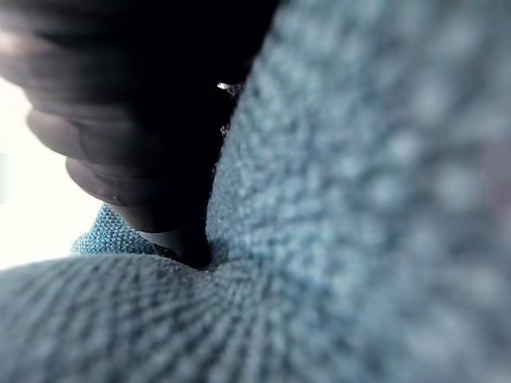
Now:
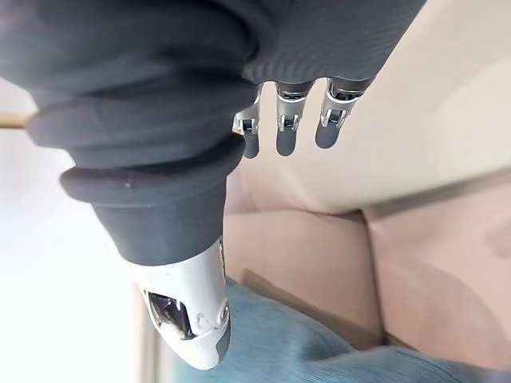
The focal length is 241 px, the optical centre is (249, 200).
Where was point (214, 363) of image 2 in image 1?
moved
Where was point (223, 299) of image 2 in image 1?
moved
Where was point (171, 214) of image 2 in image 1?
moved
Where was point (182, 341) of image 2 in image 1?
moved
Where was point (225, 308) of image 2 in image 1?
moved
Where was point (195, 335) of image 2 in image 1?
moved
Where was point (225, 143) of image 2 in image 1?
on the gripper
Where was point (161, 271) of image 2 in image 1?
moved
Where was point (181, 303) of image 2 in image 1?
moved
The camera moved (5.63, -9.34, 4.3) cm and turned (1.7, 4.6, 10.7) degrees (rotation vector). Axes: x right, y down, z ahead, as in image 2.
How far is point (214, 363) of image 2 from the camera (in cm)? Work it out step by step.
In image 1: it moved, so can't triangulate
Depth ≈ 9.1 cm
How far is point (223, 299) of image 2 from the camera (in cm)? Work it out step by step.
In image 1: it moved, so can't triangulate
Depth ≈ 8.7 cm
